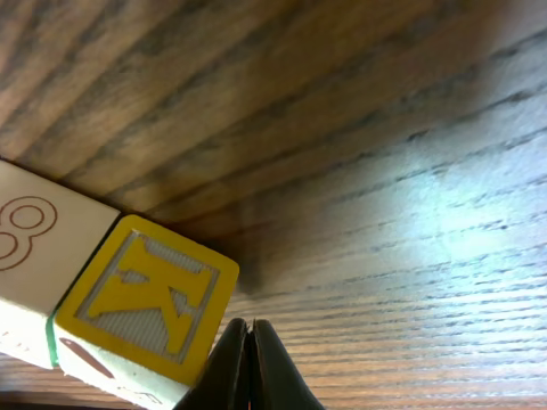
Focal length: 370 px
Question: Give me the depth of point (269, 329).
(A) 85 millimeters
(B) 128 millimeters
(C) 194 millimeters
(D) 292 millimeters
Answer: A

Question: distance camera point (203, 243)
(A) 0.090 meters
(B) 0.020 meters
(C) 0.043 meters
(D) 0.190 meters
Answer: A

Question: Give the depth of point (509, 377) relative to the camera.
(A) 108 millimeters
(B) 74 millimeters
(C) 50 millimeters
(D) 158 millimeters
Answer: A

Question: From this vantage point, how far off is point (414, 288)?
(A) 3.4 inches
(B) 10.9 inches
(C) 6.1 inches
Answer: A

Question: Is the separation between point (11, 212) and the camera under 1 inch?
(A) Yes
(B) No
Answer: B

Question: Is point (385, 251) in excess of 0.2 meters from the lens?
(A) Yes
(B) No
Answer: B

